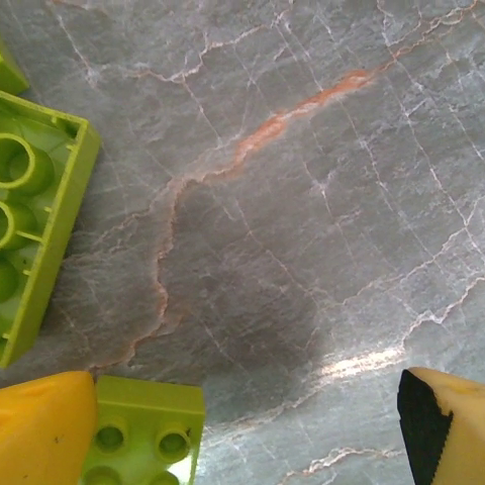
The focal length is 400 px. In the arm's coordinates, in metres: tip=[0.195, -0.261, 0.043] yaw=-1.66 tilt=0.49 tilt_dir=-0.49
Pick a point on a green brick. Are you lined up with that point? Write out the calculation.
Green brick: at (146, 444)
Spot straight below the gripper: (223, 352)
Gap right in the picture ≈ -0.023 m
Gap up in the picture ≈ -0.018 m
Picture right, in the arm's axes = (cos(yaw), sin(yaw)) = (cos(-1.66), sin(-1.66)) = (-0.089, -0.996)
Picture up, in the arm's axes = (-sin(yaw), cos(yaw)) = (0.996, -0.089)
Move = gap right × picture right + gap up × picture up = -0.023 × (-0.089, -0.996) + (-0.018) × (0.996, -0.089) = (-0.016, 0.025) m
Target = tip + move = (0.195, -0.261) + (-0.016, 0.025) = (0.179, -0.236) m
Length of the move = √((-0.016)² + 0.025²) = 0.030 m
Lined up (within 0.02 m)? 0.030 ≥ 0.02, so no
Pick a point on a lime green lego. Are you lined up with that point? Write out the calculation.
Lime green lego: at (6, 172)
Spot straight below the gripper: (223, 352)
Gap right in the picture ≈ -0.058 m
Gap up in the picture ≈ 0.054 m
Picture right, in the arm's axes = (cos(yaw), sin(yaw)) = (cos(-1.66), sin(-1.66)) = (-0.089, -0.996)
Picture up, in the arm's axes = (-sin(yaw), cos(yaw)) = (0.996, -0.089)
Move = gap right × picture right + gap up × picture up = -0.058 × (-0.089, -0.996) + 0.054 × (0.996, -0.089) = (0.059, 0.053) m
Target = tip + move = (0.195, -0.261) + (0.059, 0.053) = (0.254, -0.208) m
Length of the move = √(0.059² + 0.053²) = 0.079 m
Lined up (within 0.02 m)? 0.079 ≥ 0.02, so no
